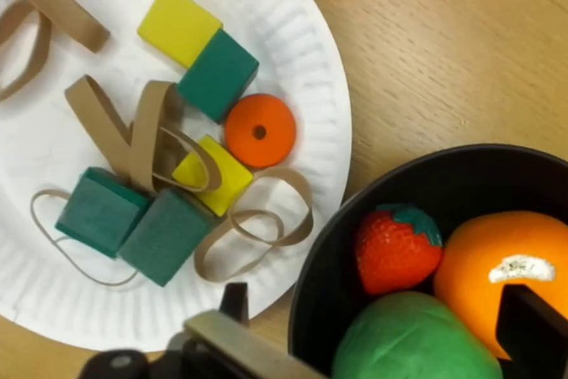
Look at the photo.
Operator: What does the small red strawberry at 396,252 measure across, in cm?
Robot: 4.2
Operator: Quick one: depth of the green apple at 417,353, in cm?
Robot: 19.8
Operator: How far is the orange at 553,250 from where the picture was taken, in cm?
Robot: 20.8
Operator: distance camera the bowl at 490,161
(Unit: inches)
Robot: 8.3
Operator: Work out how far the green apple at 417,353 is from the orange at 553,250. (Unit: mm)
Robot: 77
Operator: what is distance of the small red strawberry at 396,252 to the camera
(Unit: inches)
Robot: 8.7
